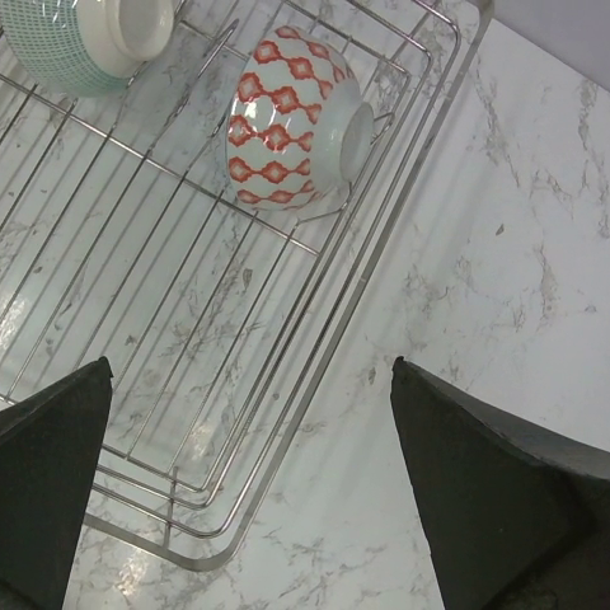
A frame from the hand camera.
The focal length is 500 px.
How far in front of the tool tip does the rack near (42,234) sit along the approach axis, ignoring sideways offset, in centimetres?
Close to 19.8 cm.

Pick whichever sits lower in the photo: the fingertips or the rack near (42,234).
In the photo, the fingertips appear lower than the rack near (42,234).

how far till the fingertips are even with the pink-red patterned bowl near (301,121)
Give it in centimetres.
It's 17.7 cm.

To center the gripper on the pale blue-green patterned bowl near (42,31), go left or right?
Confirmed: left.

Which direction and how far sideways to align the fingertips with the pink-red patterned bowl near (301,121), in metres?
Maybe 0.029 m right.

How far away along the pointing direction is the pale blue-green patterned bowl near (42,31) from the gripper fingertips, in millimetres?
214 mm forward.

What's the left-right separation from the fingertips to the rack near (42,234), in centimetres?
Approximately 15.4 cm left.

